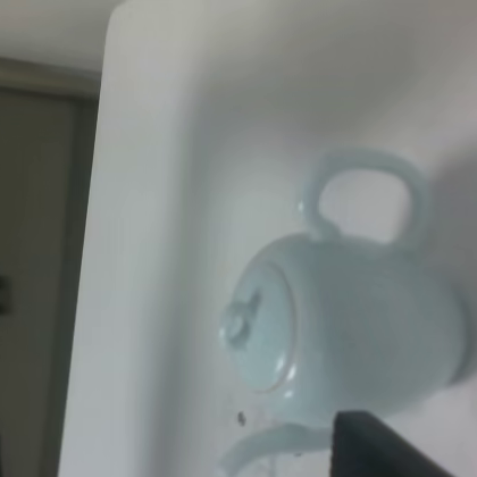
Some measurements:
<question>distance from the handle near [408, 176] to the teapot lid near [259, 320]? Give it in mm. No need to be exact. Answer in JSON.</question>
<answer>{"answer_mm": 103}</answer>
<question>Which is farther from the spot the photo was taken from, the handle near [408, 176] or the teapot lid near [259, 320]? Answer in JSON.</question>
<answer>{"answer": "handle"}</answer>
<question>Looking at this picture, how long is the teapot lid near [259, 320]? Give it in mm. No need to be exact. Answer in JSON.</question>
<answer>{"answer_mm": 43}</answer>
